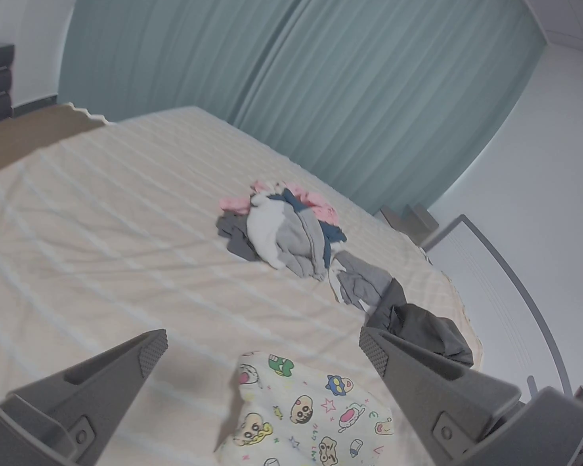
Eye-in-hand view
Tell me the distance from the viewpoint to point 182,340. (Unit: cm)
Somewhere near 25.9 centimetres.

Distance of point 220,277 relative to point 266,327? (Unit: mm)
Close to 131 millimetres.

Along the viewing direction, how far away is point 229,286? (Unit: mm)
Around 376 millimetres.

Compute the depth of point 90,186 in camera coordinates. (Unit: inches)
12.3 inches or so.

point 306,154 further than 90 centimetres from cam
yes

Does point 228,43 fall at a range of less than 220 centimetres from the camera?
yes

